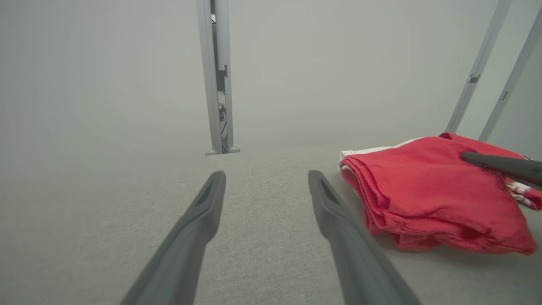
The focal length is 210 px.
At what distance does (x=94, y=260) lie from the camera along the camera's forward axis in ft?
0.612

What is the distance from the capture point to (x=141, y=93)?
0.554 m

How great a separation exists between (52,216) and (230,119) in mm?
498

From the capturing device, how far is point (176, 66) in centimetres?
54.6

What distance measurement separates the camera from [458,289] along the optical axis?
179 mm

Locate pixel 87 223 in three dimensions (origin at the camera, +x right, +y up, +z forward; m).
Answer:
(-0.208, -0.069, 0.228)

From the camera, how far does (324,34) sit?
61.4cm

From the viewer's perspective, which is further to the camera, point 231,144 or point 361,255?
point 231,144

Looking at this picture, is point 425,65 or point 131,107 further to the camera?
point 425,65

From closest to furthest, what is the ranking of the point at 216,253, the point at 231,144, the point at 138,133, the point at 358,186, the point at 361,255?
the point at 361,255 < the point at 216,253 < the point at 358,186 < the point at 138,133 < the point at 231,144

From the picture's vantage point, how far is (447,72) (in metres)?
0.788

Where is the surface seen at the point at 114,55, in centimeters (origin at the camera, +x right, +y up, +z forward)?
(-38.5, 26.2, 49.5)

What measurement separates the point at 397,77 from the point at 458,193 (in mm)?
681

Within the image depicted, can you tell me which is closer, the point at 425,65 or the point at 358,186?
the point at 358,186

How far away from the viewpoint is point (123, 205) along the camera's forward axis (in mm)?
256

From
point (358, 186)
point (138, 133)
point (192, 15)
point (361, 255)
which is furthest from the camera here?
point (138, 133)

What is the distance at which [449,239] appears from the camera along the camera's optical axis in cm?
19.5

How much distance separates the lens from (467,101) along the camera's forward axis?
0.884 m

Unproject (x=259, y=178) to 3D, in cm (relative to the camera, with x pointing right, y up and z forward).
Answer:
(-1.8, -2.6, 31.9)

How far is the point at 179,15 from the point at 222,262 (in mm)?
572

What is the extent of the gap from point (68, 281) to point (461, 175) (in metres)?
0.401

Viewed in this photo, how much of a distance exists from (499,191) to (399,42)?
668mm

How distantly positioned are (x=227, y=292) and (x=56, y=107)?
66.7cm
